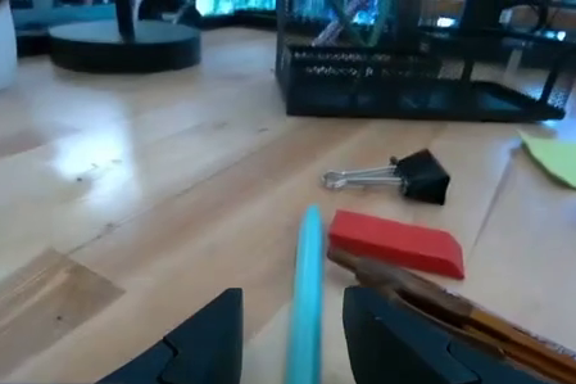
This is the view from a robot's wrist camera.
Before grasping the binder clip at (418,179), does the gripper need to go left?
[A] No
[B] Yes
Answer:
[A] No
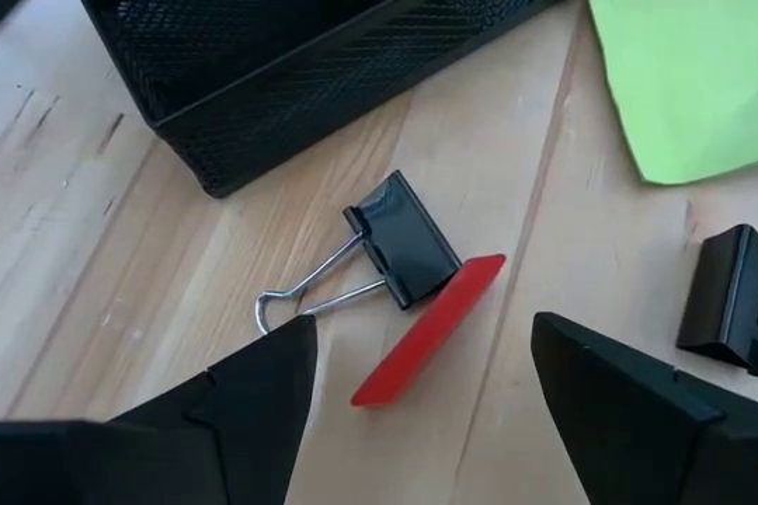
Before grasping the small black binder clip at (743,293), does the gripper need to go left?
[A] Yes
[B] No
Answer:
[B] No
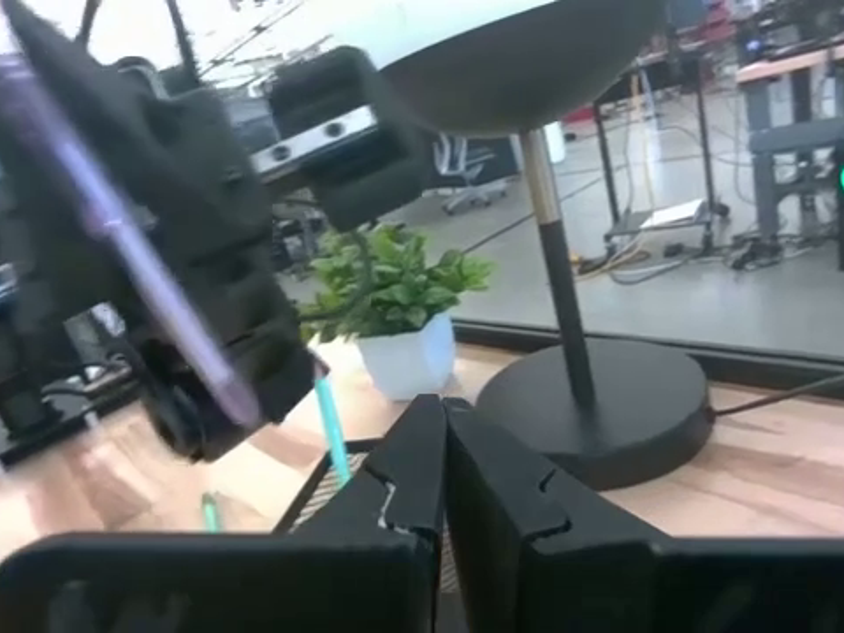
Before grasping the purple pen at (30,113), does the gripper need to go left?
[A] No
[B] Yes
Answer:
[B] Yes
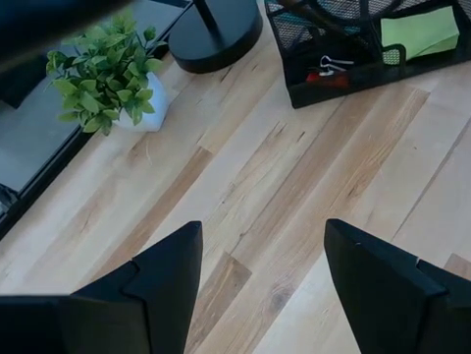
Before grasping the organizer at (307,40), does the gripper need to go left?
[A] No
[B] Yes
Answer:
[A] No
